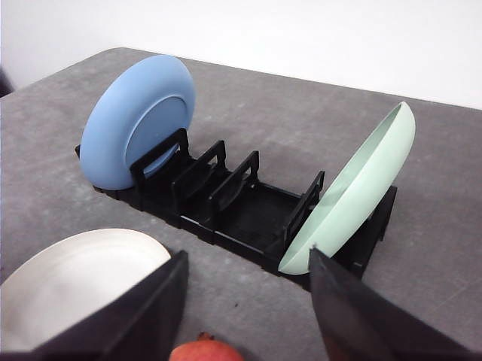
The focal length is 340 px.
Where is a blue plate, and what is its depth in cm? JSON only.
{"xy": [147, 103], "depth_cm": 40.0}
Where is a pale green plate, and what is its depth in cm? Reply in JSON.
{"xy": [360, 186], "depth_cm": 24.8}
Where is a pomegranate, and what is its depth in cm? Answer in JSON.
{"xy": [206, 349], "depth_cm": 26.7}
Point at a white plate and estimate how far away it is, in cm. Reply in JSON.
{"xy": [83, 272], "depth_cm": 41.1}
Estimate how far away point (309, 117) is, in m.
0.65
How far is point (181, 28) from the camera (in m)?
0.88
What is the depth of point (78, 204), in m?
0.51
